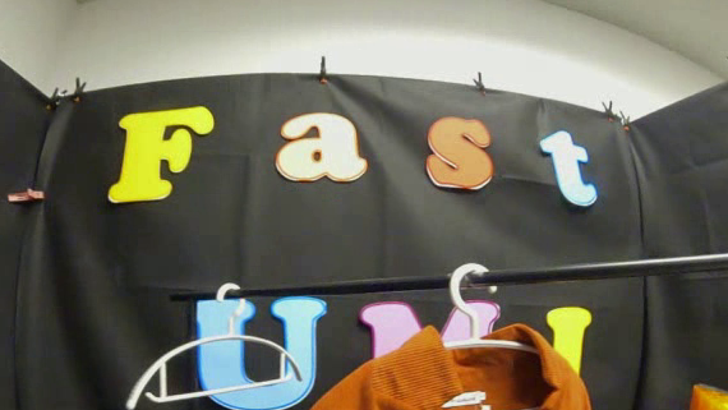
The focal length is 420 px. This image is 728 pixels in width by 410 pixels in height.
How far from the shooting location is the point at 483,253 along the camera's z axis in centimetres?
106.1

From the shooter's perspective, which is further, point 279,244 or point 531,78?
point 531,78

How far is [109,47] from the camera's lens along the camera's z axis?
1.353 metres

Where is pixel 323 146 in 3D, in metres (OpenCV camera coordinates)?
(-0.106, -0.188, 1.130)

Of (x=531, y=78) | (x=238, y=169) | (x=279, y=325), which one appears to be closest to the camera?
(x=279, y=325)

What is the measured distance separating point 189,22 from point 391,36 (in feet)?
2.618

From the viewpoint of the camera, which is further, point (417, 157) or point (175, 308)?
point (417, 157)

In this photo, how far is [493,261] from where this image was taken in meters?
1.052

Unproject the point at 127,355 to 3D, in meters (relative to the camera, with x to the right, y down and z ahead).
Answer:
(-0.579, 0.406, 0.813)

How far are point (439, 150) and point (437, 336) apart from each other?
849mm

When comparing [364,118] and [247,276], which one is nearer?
[247,276]

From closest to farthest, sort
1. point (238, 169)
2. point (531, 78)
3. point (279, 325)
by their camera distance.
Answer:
1. point (279, 325)
2. point (238, 169)
3. point (531, 78)

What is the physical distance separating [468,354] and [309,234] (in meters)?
0.643

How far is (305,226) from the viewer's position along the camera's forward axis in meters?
1.036

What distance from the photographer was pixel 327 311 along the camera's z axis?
91.5 cm

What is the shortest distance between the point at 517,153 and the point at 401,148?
0.371m

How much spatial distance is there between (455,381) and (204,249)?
30.14 inches

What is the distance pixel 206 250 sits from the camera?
96.2 cm

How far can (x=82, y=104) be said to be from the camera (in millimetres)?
1073

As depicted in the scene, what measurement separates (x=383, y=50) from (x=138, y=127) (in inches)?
34.76

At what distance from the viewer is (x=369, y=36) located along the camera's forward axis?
143.8 centimetres

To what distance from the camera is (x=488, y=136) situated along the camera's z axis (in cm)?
122.4

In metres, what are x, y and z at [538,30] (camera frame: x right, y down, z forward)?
(0.839, -0.957, 1.616)
